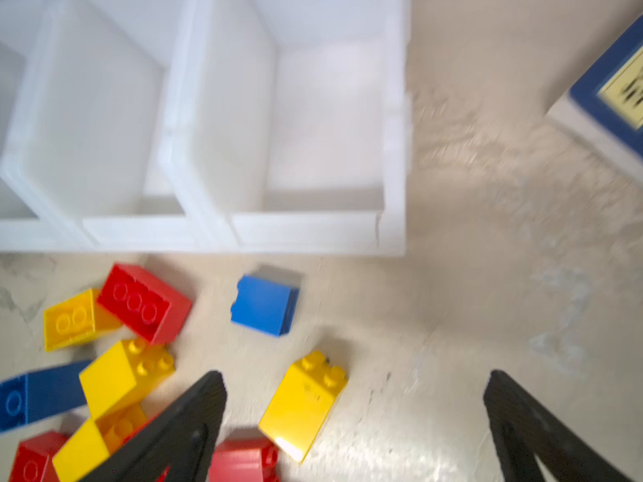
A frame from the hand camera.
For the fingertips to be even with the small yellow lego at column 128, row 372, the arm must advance 6.5 cm.
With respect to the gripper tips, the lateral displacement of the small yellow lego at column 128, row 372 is 15.1 cm left.
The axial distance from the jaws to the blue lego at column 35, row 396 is 6.2 cm.
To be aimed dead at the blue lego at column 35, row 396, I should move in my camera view down.
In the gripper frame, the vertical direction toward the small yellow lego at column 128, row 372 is down.
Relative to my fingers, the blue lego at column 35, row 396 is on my left.
